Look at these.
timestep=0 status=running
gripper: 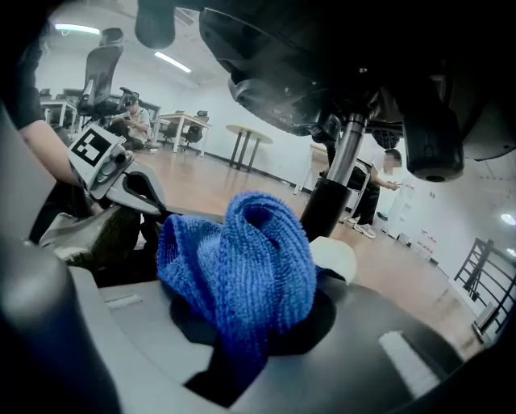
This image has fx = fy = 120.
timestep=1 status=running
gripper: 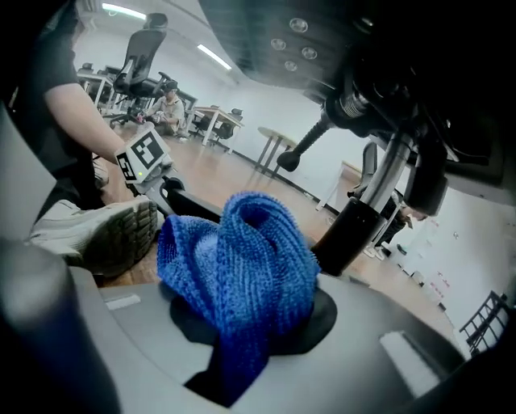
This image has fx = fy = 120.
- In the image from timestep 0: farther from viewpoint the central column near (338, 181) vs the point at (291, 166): The point at (291, 166)
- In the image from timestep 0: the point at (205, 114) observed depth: 2.8 m
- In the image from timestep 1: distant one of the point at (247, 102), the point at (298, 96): The point at (247, 102)
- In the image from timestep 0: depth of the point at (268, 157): 2.7 m
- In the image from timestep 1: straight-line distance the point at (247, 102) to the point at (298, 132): 1.8 m
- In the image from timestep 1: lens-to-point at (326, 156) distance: 2.3 m
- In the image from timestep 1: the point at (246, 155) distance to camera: 3.0 m
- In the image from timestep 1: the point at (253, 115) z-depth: 2.8 m
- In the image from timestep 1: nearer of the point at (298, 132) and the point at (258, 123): The point at (298, 132)
